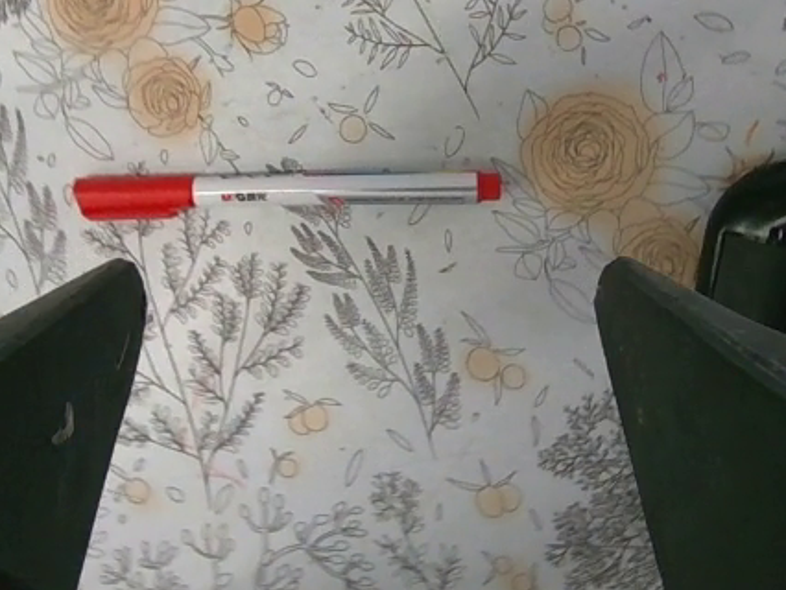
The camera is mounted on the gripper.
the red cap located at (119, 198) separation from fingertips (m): 0.144
